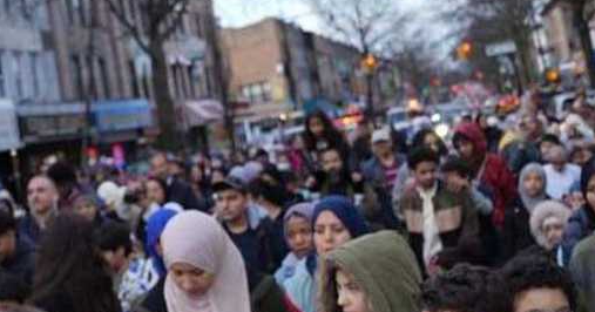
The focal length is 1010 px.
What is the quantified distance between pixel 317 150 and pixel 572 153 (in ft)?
9.85

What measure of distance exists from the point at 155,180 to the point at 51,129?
78.2ft

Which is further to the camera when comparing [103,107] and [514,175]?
[103,107]

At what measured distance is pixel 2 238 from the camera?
24.1 feet

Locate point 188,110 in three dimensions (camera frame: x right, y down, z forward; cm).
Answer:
(-523, -216, 4814)

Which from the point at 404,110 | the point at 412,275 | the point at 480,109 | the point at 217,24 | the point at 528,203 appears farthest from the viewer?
the point at 217,24

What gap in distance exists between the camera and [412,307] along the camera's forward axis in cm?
407

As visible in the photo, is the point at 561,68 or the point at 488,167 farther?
the point at 561,68

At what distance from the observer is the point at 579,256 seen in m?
4.56

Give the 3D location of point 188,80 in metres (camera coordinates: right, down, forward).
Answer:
(-5.76, -3.99, 52.92)

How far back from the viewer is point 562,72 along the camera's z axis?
262ft

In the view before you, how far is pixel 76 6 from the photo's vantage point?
3848 centimetres

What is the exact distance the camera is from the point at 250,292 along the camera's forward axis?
4.93 meters

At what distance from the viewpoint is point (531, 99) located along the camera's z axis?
18.9m

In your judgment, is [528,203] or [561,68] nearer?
[528,203]

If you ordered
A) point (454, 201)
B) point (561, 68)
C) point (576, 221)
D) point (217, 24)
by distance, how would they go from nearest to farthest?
1. point (576, 221)
2. point (454, 201)
3. point (217, 24)
4. point (561, 68)

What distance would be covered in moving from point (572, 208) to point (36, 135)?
2652cm

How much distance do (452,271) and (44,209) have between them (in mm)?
6363

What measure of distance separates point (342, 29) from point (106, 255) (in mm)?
69017

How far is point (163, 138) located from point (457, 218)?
22.5 metres

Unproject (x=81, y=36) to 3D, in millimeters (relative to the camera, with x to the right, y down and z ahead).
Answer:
(-8431, -4661, 38610)

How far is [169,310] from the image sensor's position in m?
4.76

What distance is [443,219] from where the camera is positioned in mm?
8201
